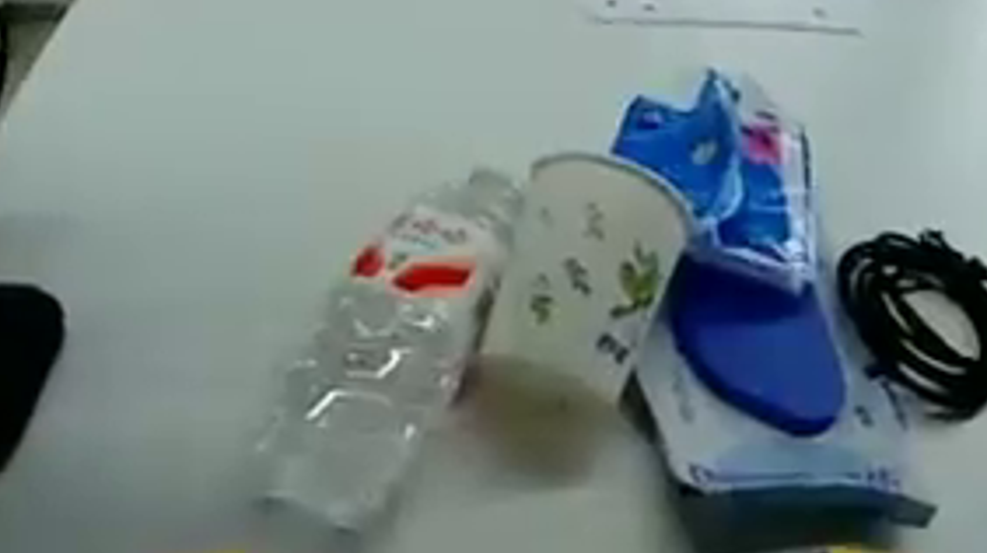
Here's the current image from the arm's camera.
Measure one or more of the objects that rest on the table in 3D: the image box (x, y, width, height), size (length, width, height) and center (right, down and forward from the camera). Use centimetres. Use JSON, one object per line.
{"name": "clear plastic bottle", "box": [259, 168, 263, 364], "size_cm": [12.9, 5.3, 5.7], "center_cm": [-3.3, 2.5, 26.8]}
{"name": "paper cup", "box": [480, 154, 210, 252], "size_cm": [6.9, 5.8, 8.1], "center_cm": [3.1, 1.5, 26.8]}

